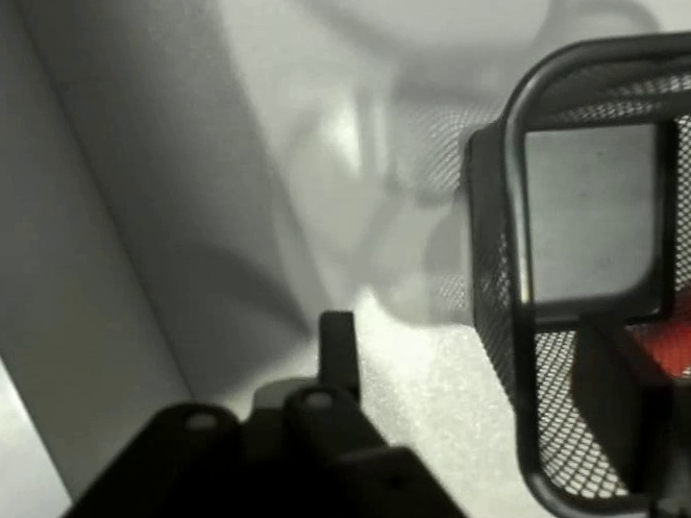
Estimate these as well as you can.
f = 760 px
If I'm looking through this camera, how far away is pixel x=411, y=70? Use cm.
Around 24.9cm
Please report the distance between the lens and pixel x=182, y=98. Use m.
Around 0.244m
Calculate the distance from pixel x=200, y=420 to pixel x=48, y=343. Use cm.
Around 6.5cm
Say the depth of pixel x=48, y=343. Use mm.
Around 165mm
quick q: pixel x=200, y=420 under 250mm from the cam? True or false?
True
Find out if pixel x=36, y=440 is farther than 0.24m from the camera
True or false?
False
